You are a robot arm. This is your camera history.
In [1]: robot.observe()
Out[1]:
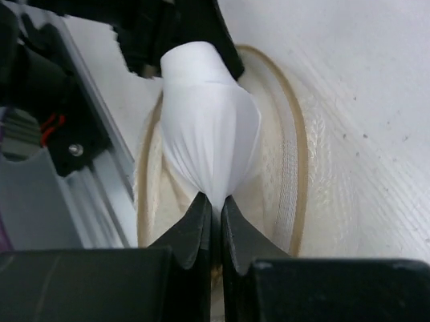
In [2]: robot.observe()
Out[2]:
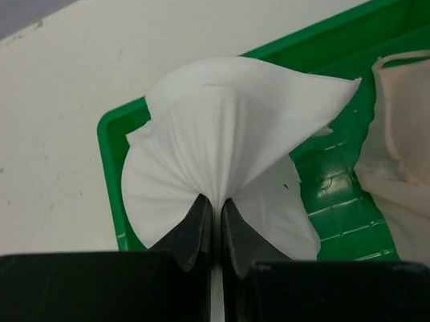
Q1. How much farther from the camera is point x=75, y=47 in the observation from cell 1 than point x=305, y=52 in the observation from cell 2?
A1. 9.3 cm

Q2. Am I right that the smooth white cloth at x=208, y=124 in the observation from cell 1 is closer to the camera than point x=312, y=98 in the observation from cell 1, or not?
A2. yes

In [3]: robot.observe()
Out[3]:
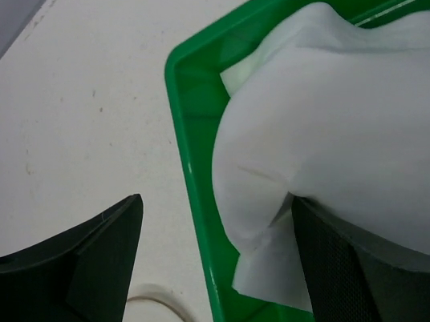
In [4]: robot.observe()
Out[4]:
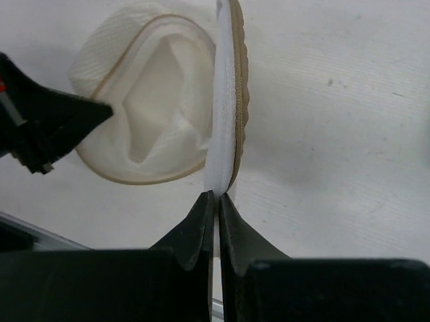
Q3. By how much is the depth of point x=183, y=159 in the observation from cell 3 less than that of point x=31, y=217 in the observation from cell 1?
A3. 13.8 cm

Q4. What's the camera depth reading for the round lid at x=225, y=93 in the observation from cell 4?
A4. approx. 12.7 cm

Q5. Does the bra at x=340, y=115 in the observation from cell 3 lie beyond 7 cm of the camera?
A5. yes

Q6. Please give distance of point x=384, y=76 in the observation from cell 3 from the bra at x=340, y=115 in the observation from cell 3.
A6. approx. 2.3 cm

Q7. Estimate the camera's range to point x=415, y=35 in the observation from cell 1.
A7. approx. 25.1 cm

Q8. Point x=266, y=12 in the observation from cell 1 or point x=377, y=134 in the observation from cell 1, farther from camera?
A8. point x=266, y=12 in the observation from cell 1

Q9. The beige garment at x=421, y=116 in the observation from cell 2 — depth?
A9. approx. 24.7 cm

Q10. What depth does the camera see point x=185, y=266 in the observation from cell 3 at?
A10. approx. 31.7 cm

